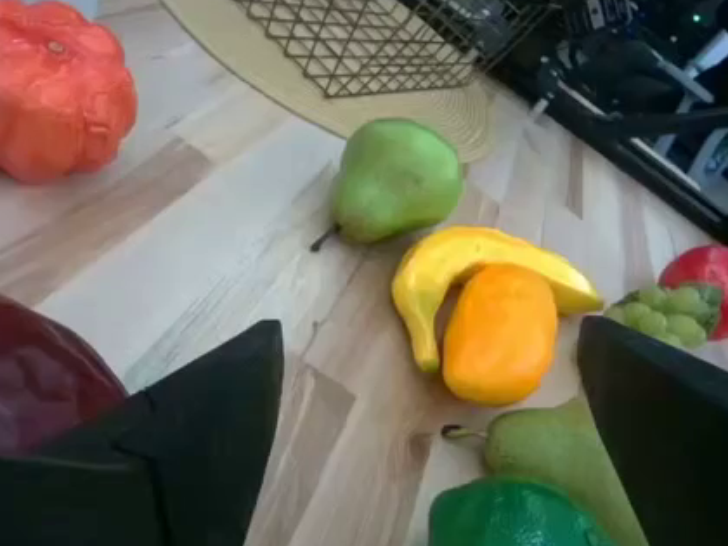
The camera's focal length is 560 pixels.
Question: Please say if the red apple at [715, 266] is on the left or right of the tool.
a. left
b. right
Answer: b.

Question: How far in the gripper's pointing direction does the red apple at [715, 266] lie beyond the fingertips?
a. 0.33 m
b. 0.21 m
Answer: a.

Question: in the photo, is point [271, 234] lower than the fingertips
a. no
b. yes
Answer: a.

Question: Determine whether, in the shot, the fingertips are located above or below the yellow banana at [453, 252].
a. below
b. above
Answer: a.

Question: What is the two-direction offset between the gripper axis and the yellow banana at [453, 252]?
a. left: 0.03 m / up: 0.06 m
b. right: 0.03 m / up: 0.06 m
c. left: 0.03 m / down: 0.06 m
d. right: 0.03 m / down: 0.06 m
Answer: d.

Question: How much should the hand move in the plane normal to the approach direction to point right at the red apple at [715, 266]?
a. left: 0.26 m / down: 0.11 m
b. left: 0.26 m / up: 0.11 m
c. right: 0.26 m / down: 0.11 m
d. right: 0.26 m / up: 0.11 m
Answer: c.

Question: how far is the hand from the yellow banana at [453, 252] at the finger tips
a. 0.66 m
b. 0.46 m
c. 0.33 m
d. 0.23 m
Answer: d.

